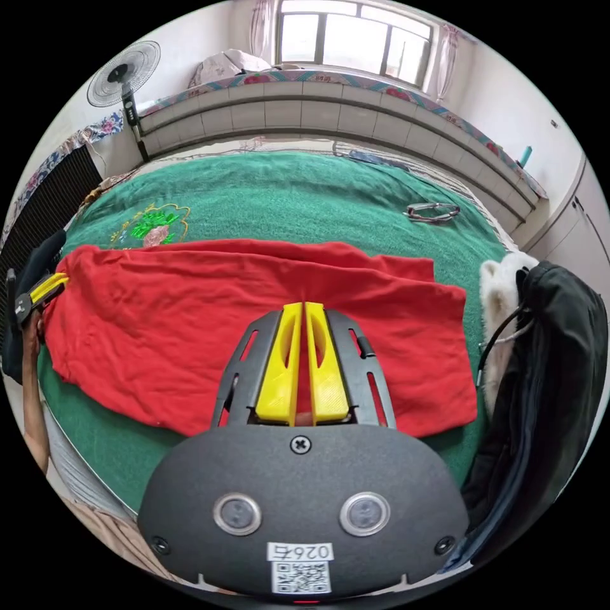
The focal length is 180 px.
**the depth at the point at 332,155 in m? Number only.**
0.378

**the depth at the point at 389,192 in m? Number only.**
0.289

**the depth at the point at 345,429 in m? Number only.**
0.047

